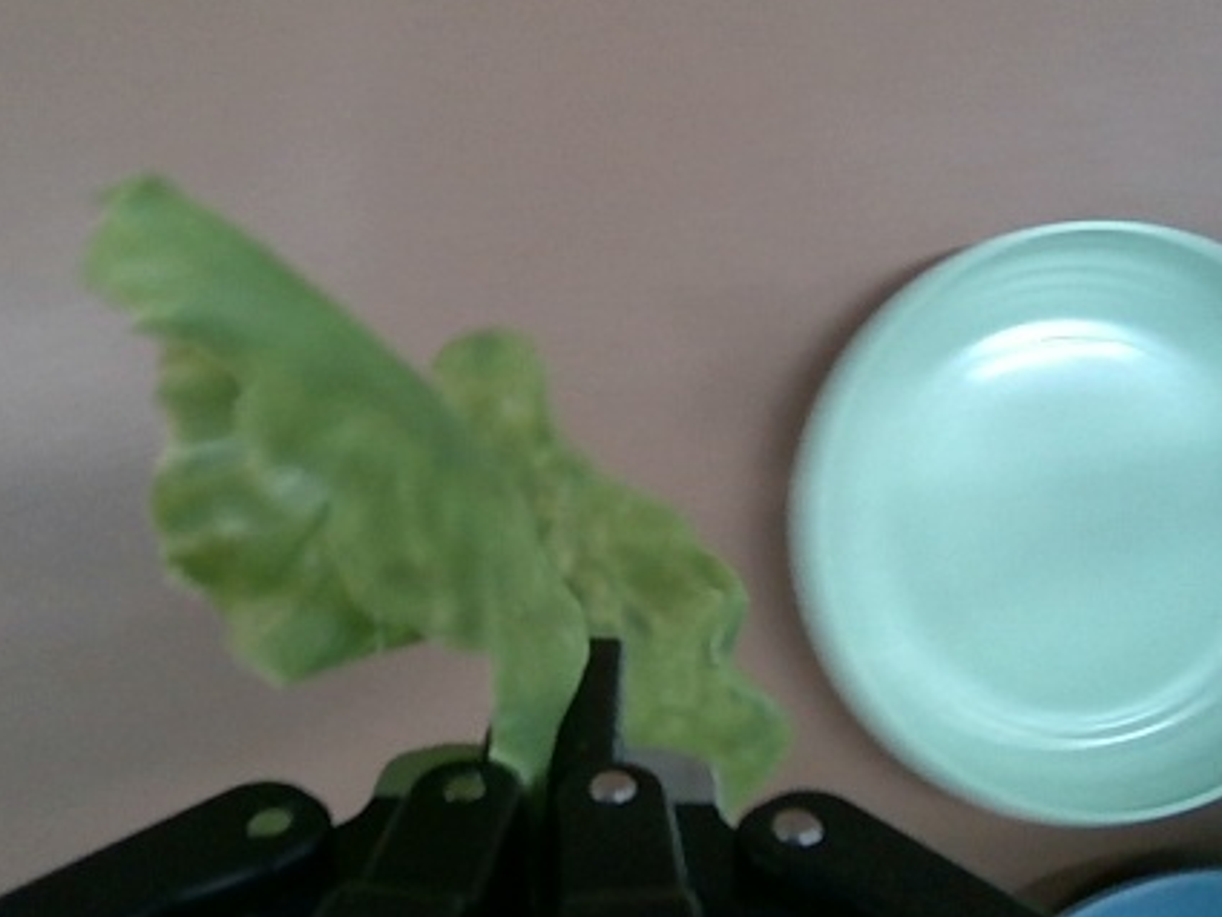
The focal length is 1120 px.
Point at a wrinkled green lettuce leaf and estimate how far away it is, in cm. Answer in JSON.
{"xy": [355, 510], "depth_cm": 13.9}
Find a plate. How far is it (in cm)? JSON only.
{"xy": [1102, 524], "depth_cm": 36.9}
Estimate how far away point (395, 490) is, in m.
0.141
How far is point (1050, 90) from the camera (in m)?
0.386
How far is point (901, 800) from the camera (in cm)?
37.2
